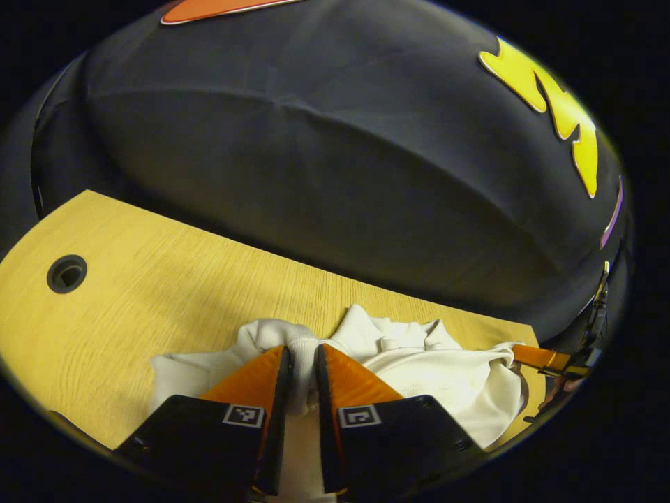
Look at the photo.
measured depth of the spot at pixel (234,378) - 8 centimeters
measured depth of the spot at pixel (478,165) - 25 centimeters
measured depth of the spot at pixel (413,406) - 6 centimeters
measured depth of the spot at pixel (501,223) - 29 centimeters
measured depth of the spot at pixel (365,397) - 7 centimeters
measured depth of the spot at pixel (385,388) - 8 centimeters
